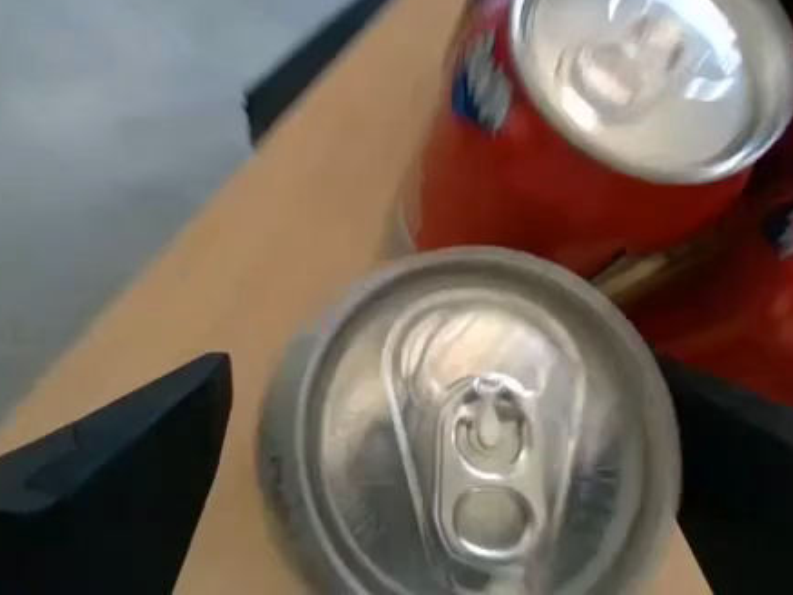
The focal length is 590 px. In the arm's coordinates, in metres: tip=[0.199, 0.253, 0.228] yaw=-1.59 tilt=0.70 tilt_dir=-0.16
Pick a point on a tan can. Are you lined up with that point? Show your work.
Tan can: pixel (470, 429)
Where the gripper would land if it went straight down: (424, 376)
Gap right in the picture ≈ 0.001 m
Gap up in the picture ≈ -0.012 m
Picture right, in the arm's axes = (cos(yaw), sin(yaw)) = (cos(-1.59), sin(-1.59)) = (-0.019, -1.000)
Picture up, in the arm's axes = (-sin(yaw), cos(yaw)) = (1.000, -0.019)
Move = gap right · picture right + gap up · picture up = 0.001 · (-0.019, -1.000) + (-0.012) · (1.000, -0.019) = (-0.012, -0.001) m
Goal = tip + move = (0.199, 0.253) + (-0.012, -0.001) = (0.187, 0.252) m
Distance to move = √((-0.012)² + (-0.001)²) = 0.012 m
Lined up (within 0.02 m)? 0.012 < 0.02, so yes
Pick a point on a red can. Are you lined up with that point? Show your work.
Red can: pixel (610, 115)
Where the gripper would land if it went straight down: (424, 376)
Gap right in the picture ≈ 0.028 m
Gap up in the picture ≈ 0.039 m
Picture right, in the arm's axes = (cos(yaw), sin(yaw)) = (cos(-1.59), sin(-1.59)) = (-0.019, -1.000)
Picture up, in the arm's axes = (-sin(yaw), cos(yaw)) = (1.000, -0.019)
Move = gap right · picture right + gap up · picture up = 0.028 · (-0.019, -1.000) + 0.039 · (1.000, -0.019) = (0.038, -0.029) m
Goal = tip + move = (0.199, 0.253) + (0.038, -0.029) = (0.237, 0.224) m
Distance to move = √(0.038² + (-0.029)²) = 0.048 m
Lined up (within 0.02 m)? 0.048 ≥ 0.02, so no
